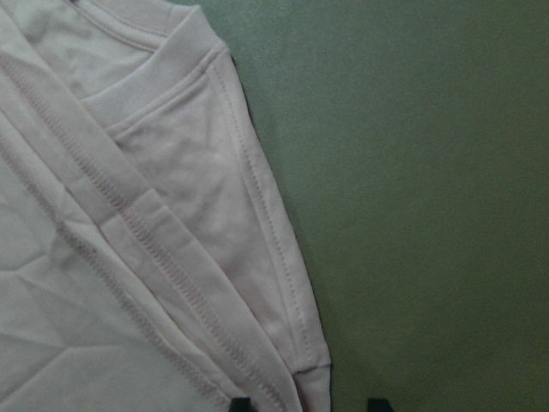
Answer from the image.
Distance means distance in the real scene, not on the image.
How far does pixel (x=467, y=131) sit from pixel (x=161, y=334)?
5.5 inches

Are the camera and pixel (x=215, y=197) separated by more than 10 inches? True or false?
False

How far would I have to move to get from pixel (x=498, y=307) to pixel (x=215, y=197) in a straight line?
4.4 inches

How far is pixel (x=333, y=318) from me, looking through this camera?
5.8 inches

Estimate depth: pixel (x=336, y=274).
5.9 inches

